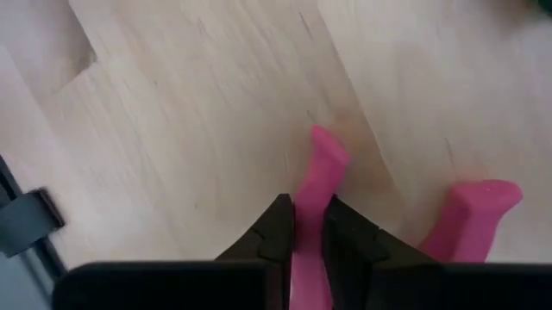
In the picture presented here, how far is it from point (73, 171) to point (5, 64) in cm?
5.1

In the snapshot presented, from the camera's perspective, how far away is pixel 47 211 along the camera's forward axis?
0.394 feet

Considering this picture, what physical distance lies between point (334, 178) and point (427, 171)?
0.033m

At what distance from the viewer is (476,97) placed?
9.0 centimetres

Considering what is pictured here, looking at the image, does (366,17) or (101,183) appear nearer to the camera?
(366,17)

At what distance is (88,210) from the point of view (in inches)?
4.73

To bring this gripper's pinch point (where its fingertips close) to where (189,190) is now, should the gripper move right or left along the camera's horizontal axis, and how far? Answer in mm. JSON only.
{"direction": "left", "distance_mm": 45}

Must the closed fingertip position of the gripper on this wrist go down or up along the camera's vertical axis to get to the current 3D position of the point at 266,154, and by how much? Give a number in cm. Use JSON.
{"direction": "up", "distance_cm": 1.9}

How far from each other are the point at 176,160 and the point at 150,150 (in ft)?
0.038

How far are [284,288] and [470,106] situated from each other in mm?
82

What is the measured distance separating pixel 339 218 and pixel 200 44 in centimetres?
7.7

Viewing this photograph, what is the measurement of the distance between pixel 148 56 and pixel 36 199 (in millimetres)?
80

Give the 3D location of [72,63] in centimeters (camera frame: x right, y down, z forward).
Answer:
(-8.1, -3.7, 10.9)

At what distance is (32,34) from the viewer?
0.359 ft

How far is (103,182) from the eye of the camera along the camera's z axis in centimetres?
11.6

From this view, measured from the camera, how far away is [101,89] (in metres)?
0.109

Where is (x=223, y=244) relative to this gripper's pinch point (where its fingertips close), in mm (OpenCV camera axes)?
(-32, 18, 4)

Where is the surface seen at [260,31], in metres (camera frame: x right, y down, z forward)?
(-0.006, -0.043, 0.096)

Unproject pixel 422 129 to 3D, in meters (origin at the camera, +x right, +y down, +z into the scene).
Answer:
(0.049, -0.009, 0.094)

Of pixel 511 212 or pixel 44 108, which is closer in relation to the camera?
pixel 511 212

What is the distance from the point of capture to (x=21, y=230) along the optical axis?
12.2 cm

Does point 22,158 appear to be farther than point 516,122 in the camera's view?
Yes

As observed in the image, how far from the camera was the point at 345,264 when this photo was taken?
73mm

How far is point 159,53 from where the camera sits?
103 mm

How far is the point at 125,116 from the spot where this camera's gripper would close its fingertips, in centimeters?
7.8
